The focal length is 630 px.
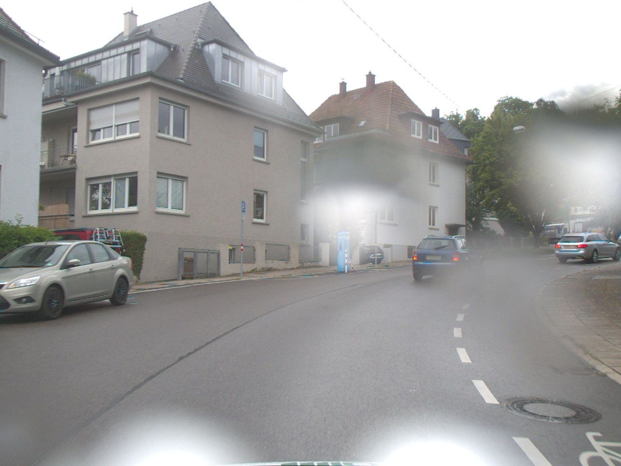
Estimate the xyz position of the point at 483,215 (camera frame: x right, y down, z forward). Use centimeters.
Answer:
(1477, -139, 5375)

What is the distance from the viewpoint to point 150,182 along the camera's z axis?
25612 mm

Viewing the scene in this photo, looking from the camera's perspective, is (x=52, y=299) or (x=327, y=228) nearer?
(x=52, y=299)

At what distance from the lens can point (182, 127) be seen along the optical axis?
33385 mm

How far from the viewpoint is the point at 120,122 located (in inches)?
1062

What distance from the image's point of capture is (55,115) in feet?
101

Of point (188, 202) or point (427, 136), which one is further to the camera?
point (427, 136)

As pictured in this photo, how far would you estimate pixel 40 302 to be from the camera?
11.5 m

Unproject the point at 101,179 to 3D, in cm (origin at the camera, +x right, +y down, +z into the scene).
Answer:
(-927, -225, 2759)

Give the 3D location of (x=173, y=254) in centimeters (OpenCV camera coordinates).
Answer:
(-580, 86, 2640)

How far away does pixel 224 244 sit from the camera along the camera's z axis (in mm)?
27485

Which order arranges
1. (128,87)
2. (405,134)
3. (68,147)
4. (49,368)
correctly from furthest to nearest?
(405,134)
(68,147)
(128,87)
(49,368)

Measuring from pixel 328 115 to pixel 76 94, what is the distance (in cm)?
2459

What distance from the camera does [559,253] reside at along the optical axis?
31.5 metres

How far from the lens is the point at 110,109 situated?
2747cm

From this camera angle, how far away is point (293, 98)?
35062 mm

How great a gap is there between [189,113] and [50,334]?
1882 centimetres

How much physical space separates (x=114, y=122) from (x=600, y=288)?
20.2m

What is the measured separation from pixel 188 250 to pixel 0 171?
9.91m

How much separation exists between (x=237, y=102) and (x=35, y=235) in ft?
44.1

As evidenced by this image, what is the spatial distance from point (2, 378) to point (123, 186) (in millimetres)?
20903

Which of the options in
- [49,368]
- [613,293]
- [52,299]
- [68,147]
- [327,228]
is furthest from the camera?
[327,228]

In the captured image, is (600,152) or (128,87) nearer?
(600,152)
